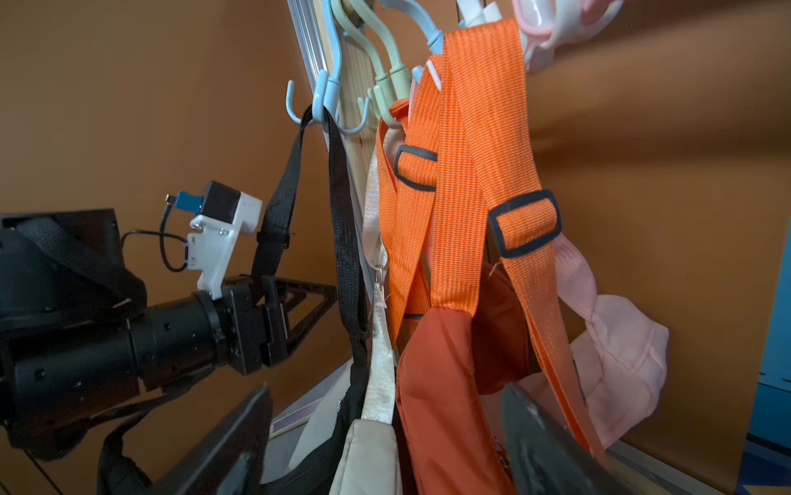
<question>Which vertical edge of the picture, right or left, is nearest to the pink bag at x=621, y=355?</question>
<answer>right</answer>
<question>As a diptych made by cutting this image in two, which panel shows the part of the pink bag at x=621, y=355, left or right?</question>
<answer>right</answer>
